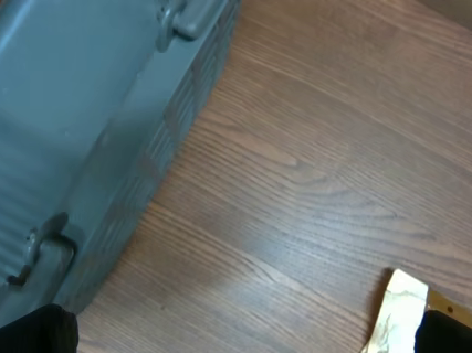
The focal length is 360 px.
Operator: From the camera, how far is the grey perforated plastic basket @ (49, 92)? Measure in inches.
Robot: 15.8 inches.
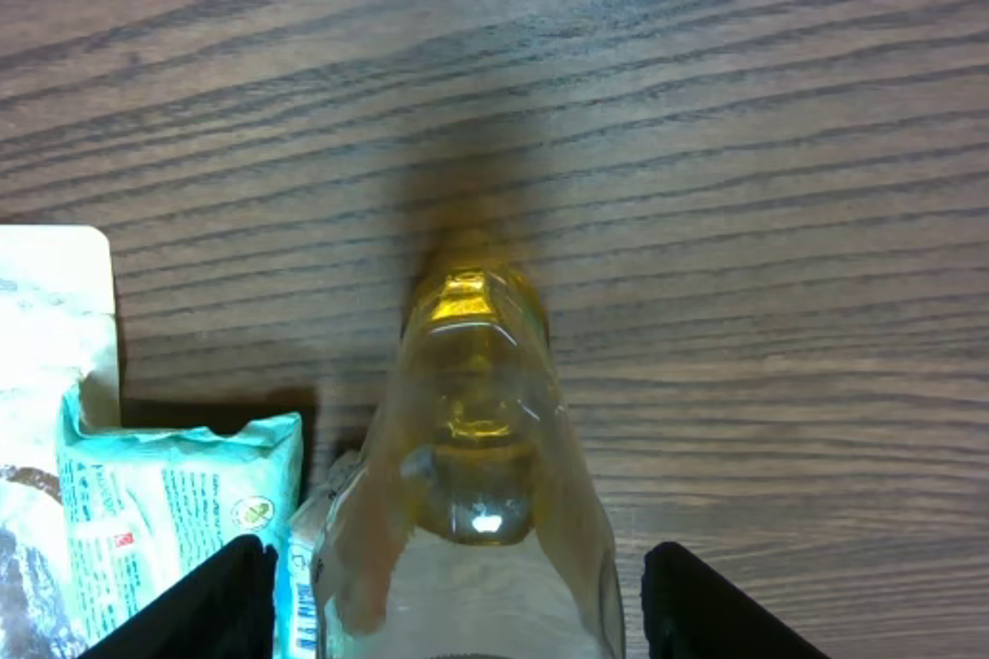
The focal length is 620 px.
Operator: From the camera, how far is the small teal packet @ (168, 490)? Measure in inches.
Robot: 7.4 inches.
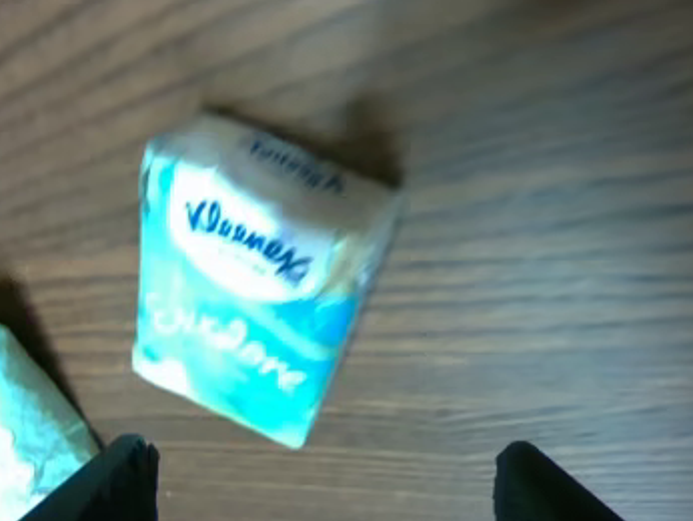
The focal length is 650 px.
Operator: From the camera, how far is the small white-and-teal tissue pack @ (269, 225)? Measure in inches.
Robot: 5.2 inches.
